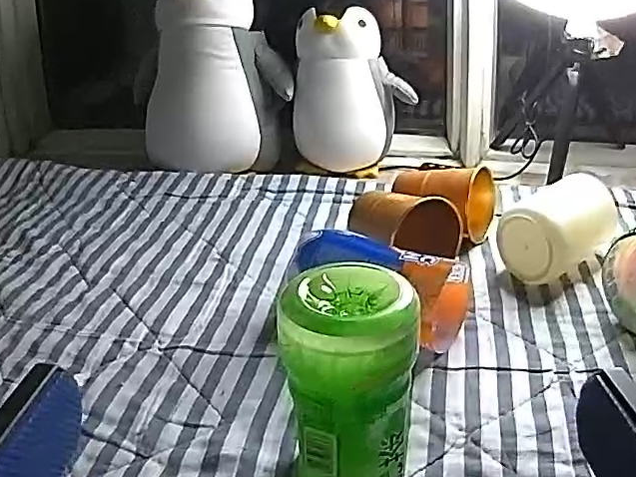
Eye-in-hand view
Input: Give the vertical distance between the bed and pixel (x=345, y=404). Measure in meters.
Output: Its height is 0.08 m.
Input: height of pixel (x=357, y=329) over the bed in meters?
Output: It's 0.12 m up.
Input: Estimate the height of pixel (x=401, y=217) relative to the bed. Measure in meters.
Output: It's 0.06 m up.
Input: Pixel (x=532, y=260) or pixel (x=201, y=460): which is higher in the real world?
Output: It's pixel (x=532, y=260).
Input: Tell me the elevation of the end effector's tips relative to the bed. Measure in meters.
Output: The tips are 0.19 m up.
